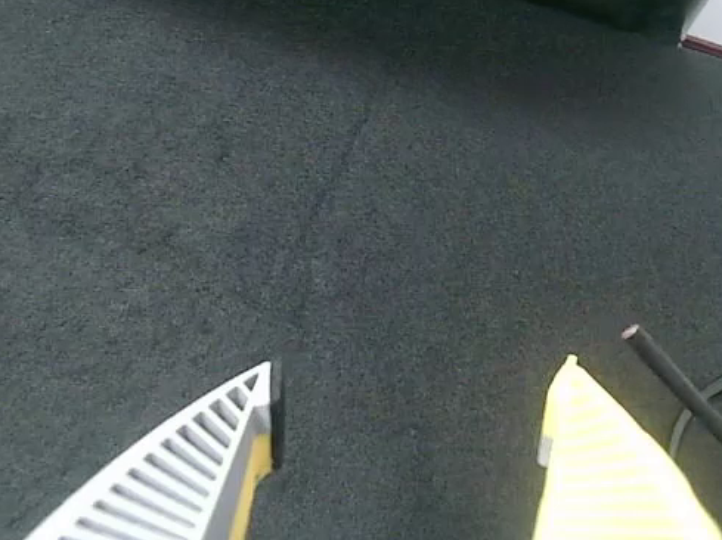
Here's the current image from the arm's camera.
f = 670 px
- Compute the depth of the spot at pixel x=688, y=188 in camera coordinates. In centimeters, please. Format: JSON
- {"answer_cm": 34}
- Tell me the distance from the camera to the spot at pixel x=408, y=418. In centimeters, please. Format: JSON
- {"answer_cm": 25}
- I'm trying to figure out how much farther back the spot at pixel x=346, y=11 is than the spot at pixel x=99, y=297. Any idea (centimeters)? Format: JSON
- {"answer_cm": 11}
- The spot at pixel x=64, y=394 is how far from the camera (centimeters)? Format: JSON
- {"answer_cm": 23}
